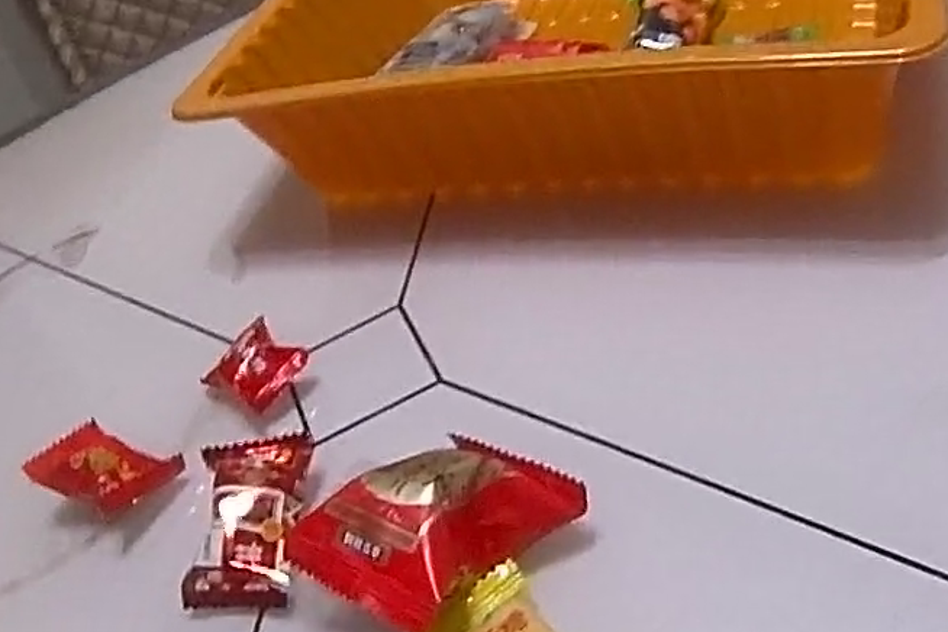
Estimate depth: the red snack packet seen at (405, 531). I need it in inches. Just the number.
10.3
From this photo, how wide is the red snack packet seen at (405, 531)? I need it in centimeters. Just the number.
3.5
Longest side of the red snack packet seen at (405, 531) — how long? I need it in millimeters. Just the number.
58
